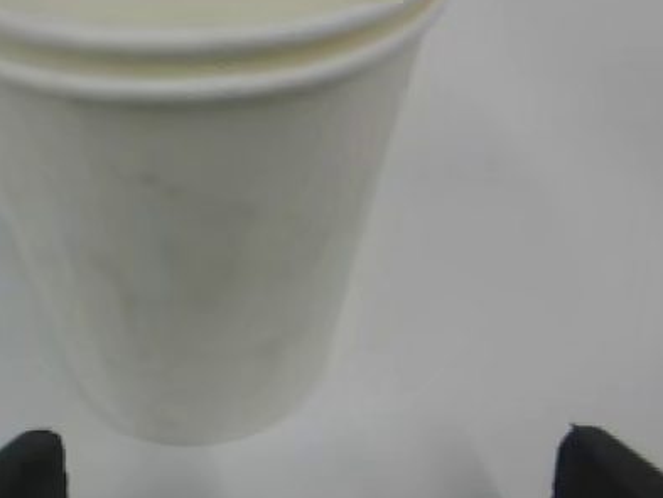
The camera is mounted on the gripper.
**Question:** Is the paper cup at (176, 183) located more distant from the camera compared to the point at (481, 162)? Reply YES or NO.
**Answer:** NO

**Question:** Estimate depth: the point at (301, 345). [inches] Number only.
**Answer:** 5.7

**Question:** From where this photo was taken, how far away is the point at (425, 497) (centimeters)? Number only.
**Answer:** 14.7

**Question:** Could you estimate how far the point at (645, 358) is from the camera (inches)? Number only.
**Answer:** 6.8

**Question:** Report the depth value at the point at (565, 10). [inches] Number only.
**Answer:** 11.2

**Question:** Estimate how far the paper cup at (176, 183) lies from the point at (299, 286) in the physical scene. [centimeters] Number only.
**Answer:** 3.3

